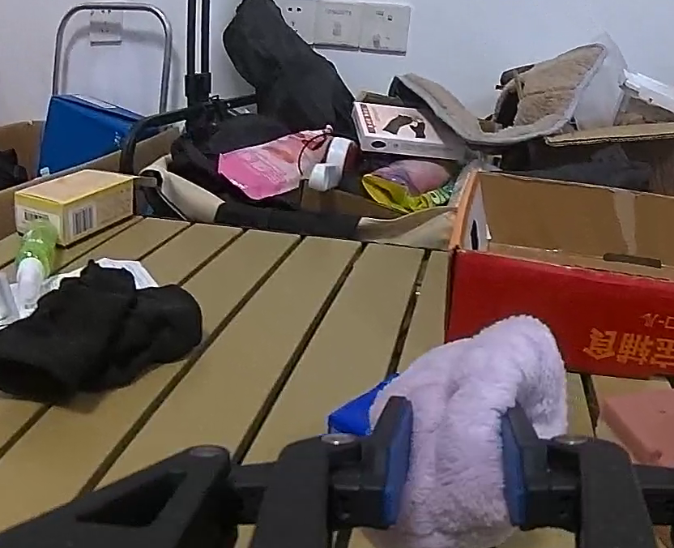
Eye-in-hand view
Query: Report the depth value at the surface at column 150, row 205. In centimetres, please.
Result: approx. 72.4 cm
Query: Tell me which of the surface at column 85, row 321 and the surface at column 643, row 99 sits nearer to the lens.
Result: the surface at column 85, row 321
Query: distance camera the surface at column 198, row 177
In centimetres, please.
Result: approx. 72.7 cm
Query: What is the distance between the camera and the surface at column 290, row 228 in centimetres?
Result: approx. 62.8 cm
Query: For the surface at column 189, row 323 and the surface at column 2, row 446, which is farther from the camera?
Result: the surface at column 189, row 323
